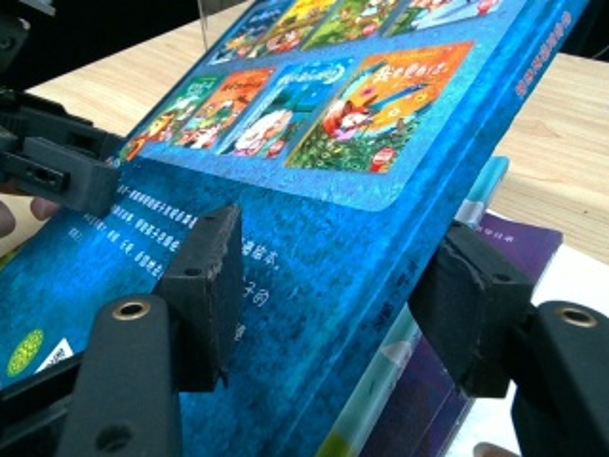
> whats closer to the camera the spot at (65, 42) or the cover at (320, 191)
The cover at (320, 191) sits closer.
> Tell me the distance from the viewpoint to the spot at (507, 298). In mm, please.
71 mm from the camera.
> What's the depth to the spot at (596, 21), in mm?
It's 1517 mm away.
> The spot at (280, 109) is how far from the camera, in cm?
About 16.5 cm from the camera.
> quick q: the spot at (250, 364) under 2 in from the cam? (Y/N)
N
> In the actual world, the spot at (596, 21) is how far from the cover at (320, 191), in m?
approx 1.913 m
